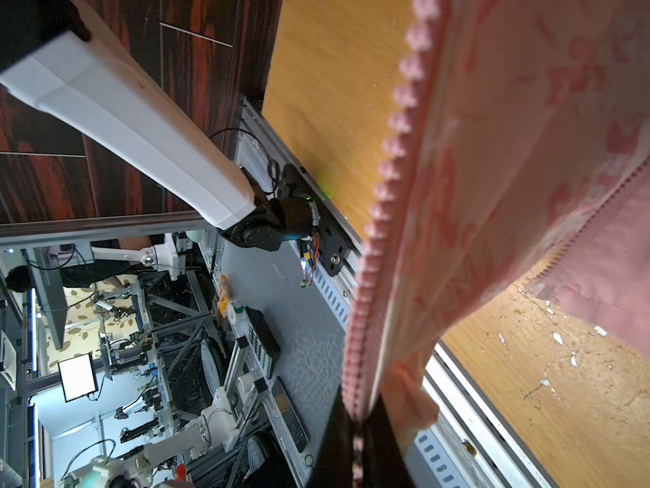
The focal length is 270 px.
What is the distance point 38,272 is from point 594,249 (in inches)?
40.51

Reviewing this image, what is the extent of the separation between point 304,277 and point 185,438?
761 mm

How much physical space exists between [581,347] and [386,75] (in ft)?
1.027

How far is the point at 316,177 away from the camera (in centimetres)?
44.2

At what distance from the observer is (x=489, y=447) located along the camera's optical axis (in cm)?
26.6

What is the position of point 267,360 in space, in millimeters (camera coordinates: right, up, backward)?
(-123, -241, -624)

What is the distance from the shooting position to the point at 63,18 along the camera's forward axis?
8.11 inches

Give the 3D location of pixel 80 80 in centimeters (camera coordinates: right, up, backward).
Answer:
(-18.0, 11.4, -22.3)

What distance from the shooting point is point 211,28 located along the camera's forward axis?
0.495m

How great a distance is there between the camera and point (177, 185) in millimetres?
306

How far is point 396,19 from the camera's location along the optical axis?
0.289m

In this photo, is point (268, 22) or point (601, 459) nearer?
point (601, 459)

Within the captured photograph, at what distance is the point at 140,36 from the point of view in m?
0.460

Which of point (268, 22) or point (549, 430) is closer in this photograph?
point (549, 430)

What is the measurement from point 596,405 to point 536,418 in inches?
2.02

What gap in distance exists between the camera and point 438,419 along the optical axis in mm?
70

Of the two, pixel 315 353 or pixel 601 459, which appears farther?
pixel 315 353
